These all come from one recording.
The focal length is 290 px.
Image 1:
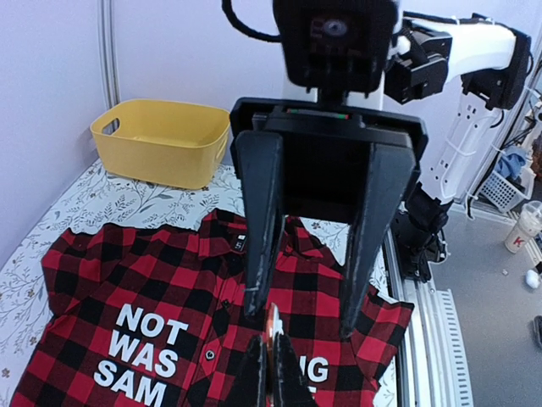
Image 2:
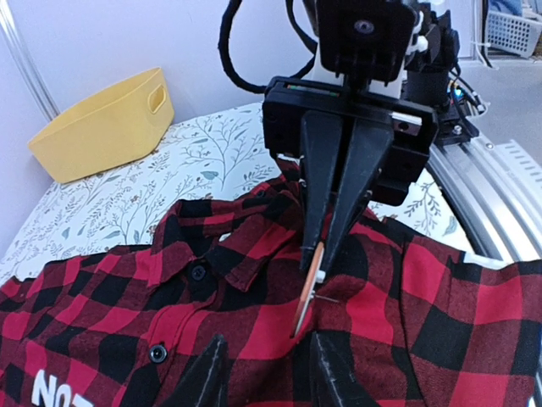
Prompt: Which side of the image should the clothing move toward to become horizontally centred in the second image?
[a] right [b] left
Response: b

